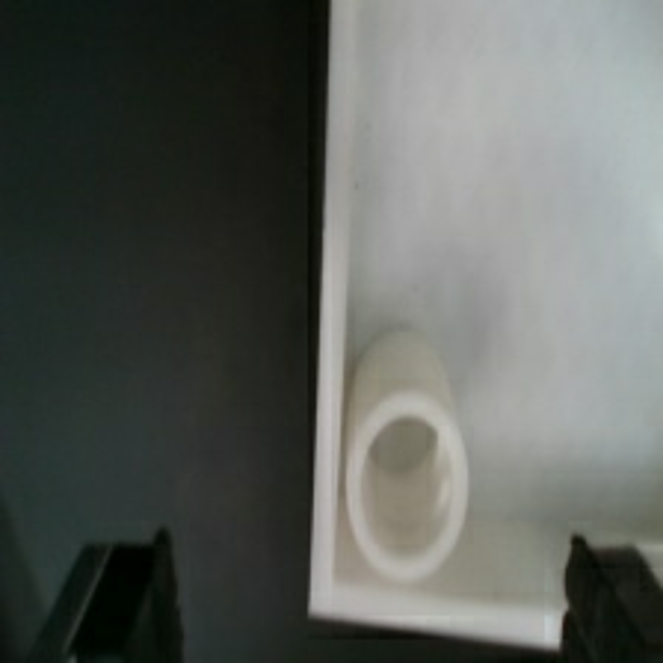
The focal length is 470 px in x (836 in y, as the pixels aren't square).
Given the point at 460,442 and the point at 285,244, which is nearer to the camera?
the point at 460,442

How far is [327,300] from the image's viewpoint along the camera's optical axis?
0.385 ft

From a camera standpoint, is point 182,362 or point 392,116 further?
point 182,362

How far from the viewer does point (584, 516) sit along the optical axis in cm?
15.5

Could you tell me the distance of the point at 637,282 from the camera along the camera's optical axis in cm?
13.9

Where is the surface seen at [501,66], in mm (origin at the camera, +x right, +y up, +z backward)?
(45, 40, -128)

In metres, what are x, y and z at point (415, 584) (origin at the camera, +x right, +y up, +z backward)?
(0.023, -0.042, -0.135)

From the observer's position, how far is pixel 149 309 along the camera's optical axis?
0.151 metres

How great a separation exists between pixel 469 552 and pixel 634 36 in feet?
0.307

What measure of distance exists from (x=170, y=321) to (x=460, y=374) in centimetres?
9.3

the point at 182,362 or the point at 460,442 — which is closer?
the point at 460,442

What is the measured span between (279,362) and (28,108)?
0.282 ft

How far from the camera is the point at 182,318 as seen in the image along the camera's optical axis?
0.151 metres

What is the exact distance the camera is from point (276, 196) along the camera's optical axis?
0.466ft

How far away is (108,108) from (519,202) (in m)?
0.121

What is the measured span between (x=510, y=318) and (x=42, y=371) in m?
0.152

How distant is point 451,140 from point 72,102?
11.0 cm

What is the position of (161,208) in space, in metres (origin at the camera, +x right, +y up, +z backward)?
(-0.054, 0.020, -0.144)

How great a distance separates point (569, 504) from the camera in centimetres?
15.5

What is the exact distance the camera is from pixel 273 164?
0.460 feet

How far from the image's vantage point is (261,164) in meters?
0.140
